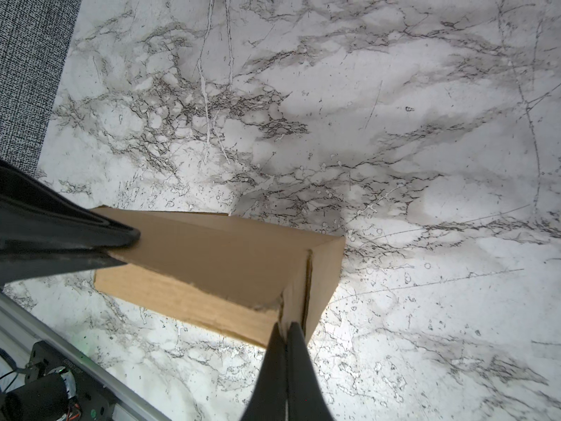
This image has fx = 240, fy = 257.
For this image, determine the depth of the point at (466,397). That's 20.9 centimeters.
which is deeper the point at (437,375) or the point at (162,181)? The point at (162,181) is more distant.
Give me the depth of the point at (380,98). Depth: 26.3 centimeters.
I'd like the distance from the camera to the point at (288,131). 30.3 centimeters or so.
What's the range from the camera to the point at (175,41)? The camera is 39.5 centimeters from the point at (175,41).
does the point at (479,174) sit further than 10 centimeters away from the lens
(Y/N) Y
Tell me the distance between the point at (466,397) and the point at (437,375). Approximately 2.6 centimeters.
